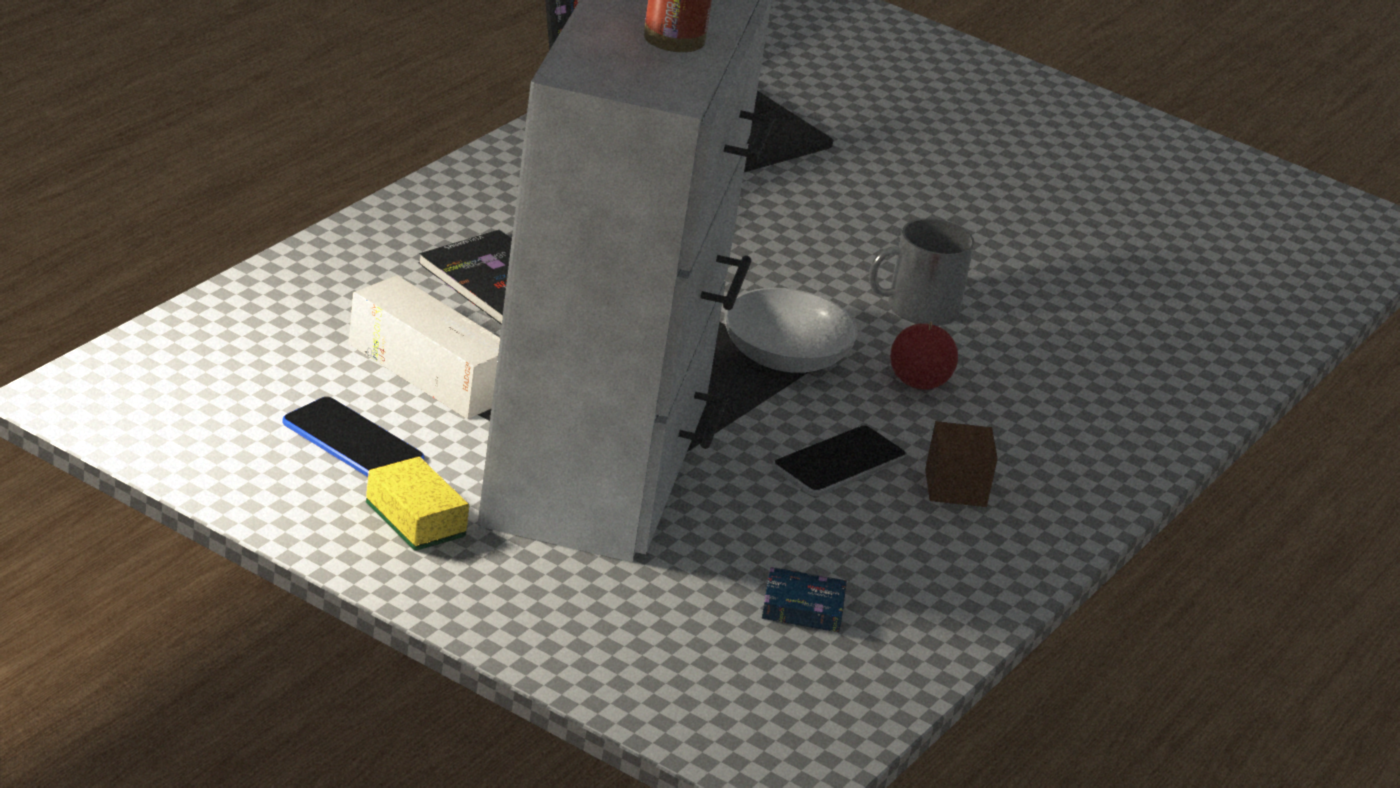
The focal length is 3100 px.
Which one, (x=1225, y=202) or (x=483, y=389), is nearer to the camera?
(x=483, y=389)

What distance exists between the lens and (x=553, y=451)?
10.295ft

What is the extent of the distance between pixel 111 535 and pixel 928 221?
48.84 inches

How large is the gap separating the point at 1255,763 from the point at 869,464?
0.996 metres

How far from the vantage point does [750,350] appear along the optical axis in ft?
11.513

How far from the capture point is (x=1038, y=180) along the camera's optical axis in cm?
404.6

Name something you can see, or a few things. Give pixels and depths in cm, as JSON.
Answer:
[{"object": "mug", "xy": [927, 271], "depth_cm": 364.7}]

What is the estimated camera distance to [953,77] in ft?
14.029

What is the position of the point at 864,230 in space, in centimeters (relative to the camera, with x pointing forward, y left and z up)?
(386.4, -20.5, 20.4)

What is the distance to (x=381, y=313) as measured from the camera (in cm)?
341.2

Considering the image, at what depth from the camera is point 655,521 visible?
3.209 m

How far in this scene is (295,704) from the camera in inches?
155.12

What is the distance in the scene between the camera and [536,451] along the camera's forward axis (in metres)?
3.142

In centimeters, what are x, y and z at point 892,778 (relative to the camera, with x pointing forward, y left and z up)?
(298.0, -18.5, -36.9)

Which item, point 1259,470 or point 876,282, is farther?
point 1259,470

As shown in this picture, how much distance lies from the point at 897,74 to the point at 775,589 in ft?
4.259

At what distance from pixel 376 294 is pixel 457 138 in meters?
1.896

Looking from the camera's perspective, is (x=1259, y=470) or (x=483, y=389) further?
(x=1259, y=470)
